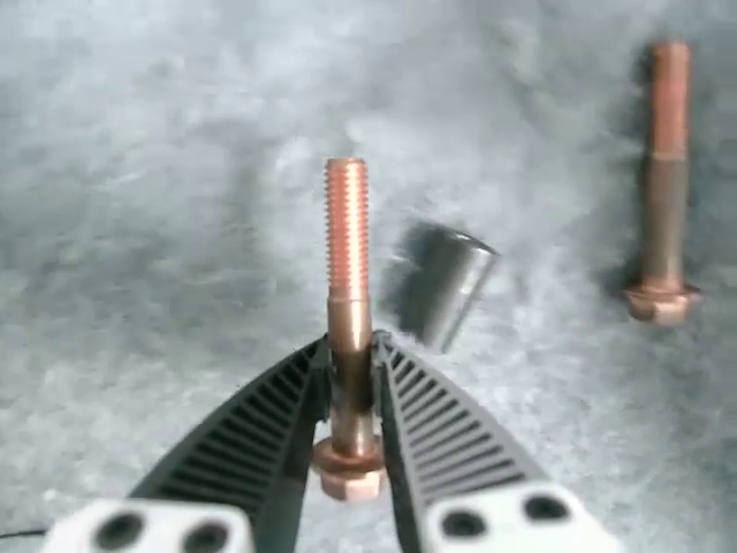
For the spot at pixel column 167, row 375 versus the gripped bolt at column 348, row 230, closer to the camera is the gripped bolt at column 348, row 230.
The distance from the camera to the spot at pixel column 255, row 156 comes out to 0.15 m.
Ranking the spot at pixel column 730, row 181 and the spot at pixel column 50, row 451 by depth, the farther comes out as the spot at pixel column 50, row 451.
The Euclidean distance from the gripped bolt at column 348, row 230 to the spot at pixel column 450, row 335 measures 0.06 m.
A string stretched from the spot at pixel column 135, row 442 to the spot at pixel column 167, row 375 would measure 0.03 m.
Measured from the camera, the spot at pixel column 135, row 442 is 0.18 m away.
